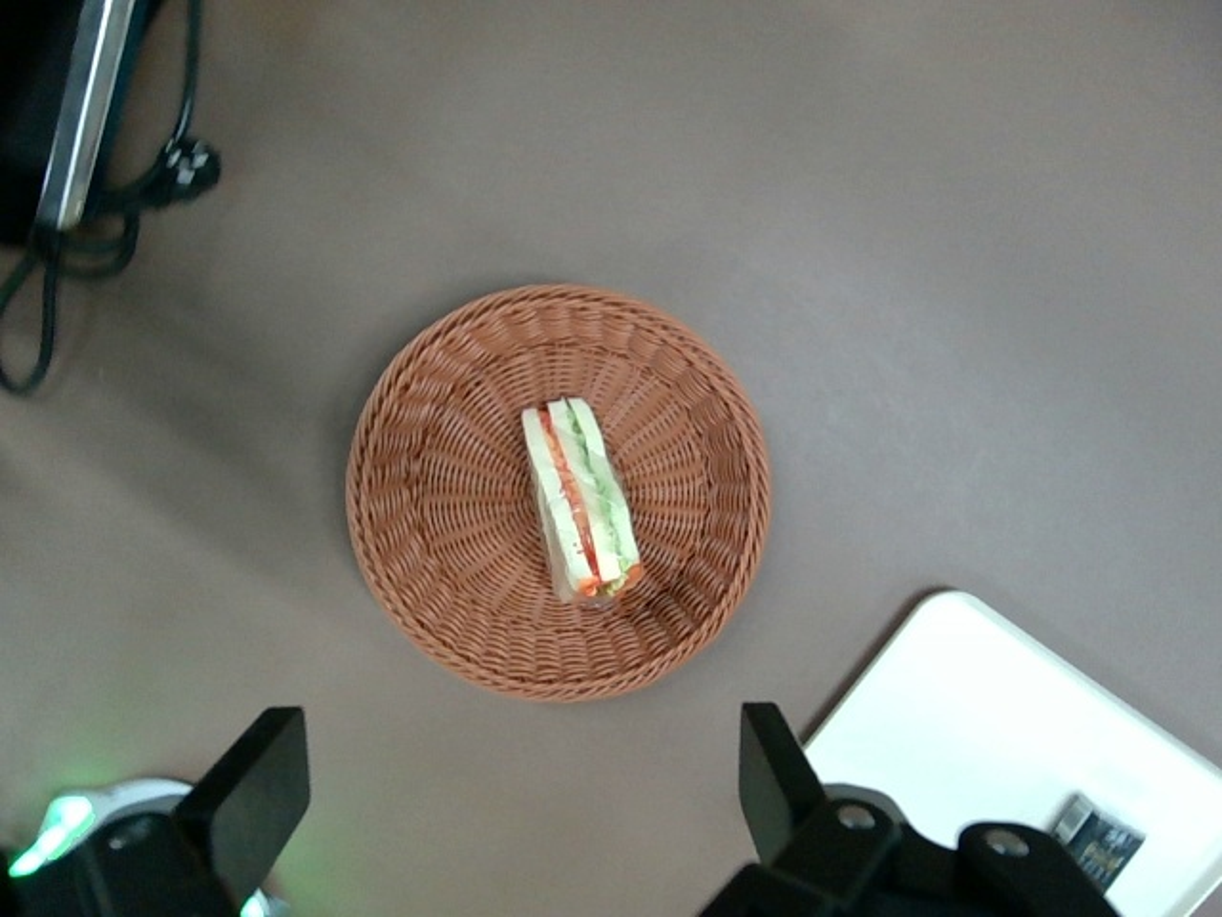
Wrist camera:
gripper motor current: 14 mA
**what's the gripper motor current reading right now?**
14 mA

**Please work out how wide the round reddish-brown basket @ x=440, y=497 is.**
around 29.2 cm

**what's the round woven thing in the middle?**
it's a wicker basket.

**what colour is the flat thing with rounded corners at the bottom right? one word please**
white

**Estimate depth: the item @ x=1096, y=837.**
around 60.3 cm

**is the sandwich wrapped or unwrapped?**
it looks wrapped in clear plastic.

